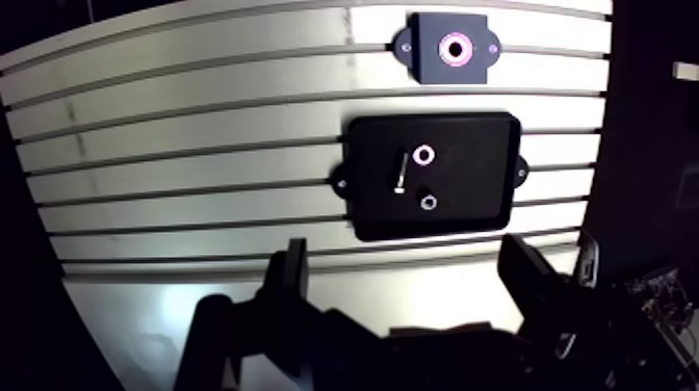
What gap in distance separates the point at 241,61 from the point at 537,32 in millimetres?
332

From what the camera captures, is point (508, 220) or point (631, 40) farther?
point (631, 40)

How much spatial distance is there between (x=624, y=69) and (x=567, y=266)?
1.35 m

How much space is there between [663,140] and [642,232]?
51.8 centimetres

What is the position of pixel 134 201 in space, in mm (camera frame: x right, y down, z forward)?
(-257, 2, 470)

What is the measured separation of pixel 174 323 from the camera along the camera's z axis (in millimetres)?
554

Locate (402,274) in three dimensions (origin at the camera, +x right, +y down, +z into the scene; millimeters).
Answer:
(90, 100, 525)

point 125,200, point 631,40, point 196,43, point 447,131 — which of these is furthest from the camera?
point 631,40

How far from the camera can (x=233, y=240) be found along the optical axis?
0.50m

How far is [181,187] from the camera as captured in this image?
0.46 meters

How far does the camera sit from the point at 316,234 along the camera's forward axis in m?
0.50

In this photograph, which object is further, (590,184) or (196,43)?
(590,184)

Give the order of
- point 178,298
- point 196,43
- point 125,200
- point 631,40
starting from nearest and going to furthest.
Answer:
point 196,43, point 125,200, point 178,298, point 631,40

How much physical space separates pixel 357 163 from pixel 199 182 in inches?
7.43

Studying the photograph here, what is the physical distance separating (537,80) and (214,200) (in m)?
0.41

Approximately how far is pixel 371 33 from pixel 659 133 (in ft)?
6.09

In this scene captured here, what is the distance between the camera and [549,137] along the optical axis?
0.44 m

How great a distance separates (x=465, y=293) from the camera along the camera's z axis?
545mm

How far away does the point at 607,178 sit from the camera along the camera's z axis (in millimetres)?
1524

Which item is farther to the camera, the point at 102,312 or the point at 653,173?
the point at 653,173

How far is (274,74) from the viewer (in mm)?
404

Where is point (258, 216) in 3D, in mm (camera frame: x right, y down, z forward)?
(-93, 21, 483)

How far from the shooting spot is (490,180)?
462 millimetres
